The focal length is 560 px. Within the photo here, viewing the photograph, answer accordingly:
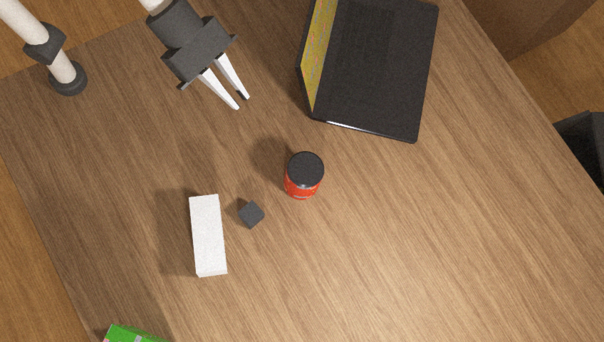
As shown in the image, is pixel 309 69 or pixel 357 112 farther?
pixel 357 112

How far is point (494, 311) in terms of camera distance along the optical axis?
114.8 centimetres

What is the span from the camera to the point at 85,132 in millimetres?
1174

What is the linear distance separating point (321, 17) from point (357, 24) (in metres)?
0.180

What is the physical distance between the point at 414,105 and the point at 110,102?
66.4cm

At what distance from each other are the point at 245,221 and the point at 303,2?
1.787 ft

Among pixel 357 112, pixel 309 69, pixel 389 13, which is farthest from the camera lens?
pixel 389 13

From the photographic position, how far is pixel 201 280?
110.9 cm

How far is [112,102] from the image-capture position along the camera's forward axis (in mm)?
1198

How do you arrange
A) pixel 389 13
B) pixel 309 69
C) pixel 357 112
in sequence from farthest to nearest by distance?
1. pixel 389 13
2. pixel 357 112
3. pixel 309 69

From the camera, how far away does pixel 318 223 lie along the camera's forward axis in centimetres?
116.5

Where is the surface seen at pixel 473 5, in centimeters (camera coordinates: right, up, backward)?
(73.3, 70.9, -239.5)

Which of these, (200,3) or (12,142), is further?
(200,3)

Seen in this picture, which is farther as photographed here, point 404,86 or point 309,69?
point 404,86

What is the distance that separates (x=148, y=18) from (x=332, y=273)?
60.2 cm

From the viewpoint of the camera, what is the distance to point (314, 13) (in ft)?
3.501

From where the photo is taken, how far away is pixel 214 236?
3.478ft

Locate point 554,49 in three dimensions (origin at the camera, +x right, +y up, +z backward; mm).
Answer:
(1093, 526, -2423)

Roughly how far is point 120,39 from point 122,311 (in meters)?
0.589

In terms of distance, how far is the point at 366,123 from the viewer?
1227 millimetres

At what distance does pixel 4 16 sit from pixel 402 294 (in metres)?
0.893

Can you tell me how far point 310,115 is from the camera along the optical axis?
1.209 meters

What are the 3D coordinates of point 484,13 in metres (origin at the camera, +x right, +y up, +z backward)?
(0.768, 0.663, -2.353)
